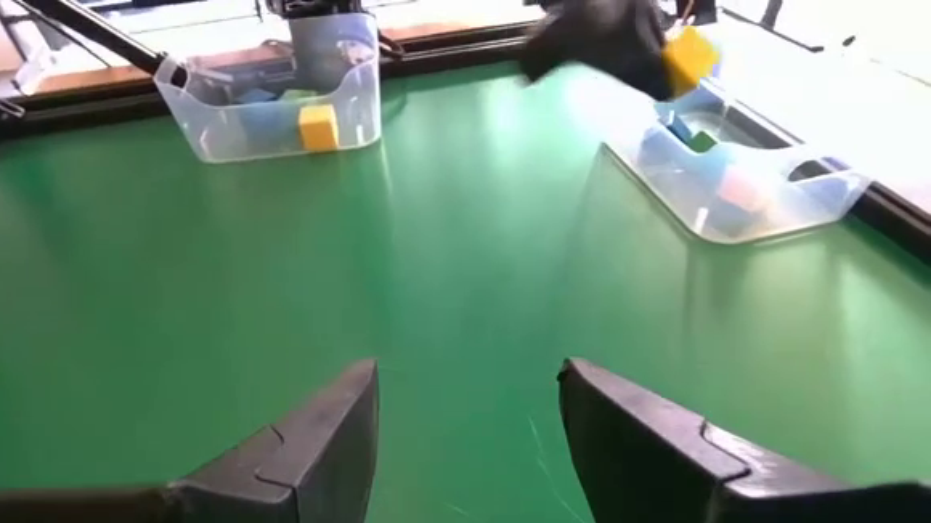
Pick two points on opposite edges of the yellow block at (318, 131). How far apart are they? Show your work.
Physical size ≈ 4.3 cm
Opposite edges: (316, 107), (320, 151)
Size in pixels = √((320 − 316)² + (151 − 107)²) = 44 px
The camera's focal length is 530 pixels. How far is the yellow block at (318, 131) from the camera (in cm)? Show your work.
Distance from the camera = focal length × physical size ÷ size in pixels = 530 × 4.3 ÷ 44 = 51.8 cm
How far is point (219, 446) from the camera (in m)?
0.289
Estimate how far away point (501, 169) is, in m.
0.477
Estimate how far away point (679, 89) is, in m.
0.321
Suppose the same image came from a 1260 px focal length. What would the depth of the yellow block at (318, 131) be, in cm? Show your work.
Distance from the camera = focal length × physical size ÷ size in pixels = 1260 × 4.3 ÷ 44 = 123.1 cm
